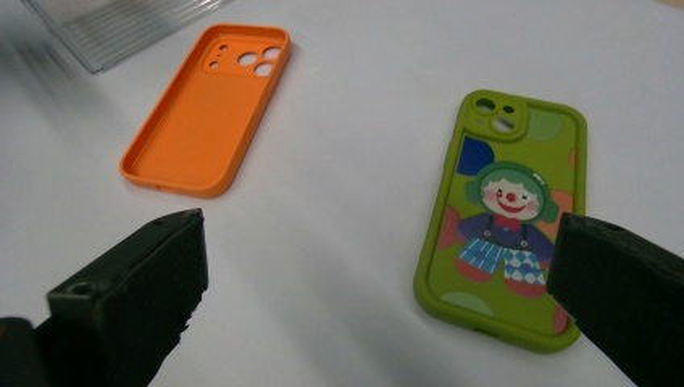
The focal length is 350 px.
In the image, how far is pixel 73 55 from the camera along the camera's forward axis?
0.31 metres

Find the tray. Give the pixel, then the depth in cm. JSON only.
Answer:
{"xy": [121, 24], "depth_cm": 32.4}

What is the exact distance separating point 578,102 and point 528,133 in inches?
2.01

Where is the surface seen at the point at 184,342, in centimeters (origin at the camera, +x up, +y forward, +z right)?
(-7.4, 17.3, -7.8)

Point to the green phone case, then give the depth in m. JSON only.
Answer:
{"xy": [508, 210], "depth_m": 0.186}

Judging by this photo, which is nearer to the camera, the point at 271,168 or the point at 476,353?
the point at 476,353

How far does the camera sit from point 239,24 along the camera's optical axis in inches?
11.19

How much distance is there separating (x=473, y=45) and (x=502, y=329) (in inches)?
8.20

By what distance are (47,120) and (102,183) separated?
9.2cm

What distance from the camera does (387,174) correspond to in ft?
0.70

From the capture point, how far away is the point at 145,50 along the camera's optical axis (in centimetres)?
30.1

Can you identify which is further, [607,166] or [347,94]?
[347,94]

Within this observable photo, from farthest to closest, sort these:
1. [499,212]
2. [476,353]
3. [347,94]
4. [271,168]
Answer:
1. [347,94]
2. [271,168]
3. [499,212]
4. [476,353]

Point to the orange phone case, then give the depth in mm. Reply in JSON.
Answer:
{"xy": [210, 104], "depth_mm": 255}

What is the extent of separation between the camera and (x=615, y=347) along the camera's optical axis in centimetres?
7.2

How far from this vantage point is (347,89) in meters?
0.25

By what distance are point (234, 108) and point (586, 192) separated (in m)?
0.23

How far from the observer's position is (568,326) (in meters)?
0.15

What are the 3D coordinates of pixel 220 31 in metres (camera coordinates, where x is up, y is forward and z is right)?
(0.135, 0.291, -0.101)

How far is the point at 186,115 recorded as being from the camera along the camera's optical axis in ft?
0.82
